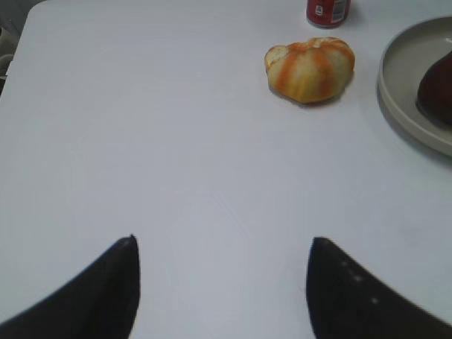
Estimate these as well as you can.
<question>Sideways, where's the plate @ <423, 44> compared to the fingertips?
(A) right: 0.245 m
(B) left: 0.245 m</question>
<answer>(A) right: 0.245 m</answer>
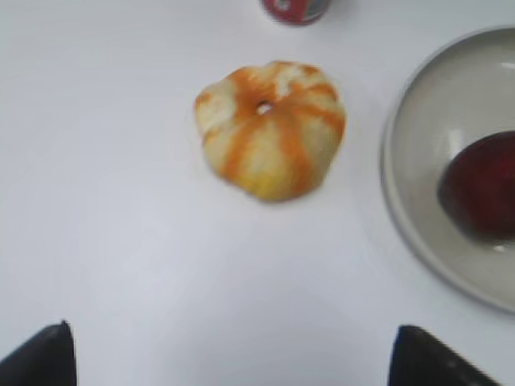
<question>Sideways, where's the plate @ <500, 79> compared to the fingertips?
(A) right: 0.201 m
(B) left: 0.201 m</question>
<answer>(A) right: 0.201 m</answer>
